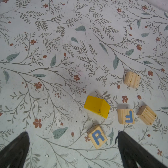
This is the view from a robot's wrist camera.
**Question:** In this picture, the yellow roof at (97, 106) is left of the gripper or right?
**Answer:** right

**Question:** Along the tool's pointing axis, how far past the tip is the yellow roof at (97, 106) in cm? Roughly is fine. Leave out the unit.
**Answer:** 9

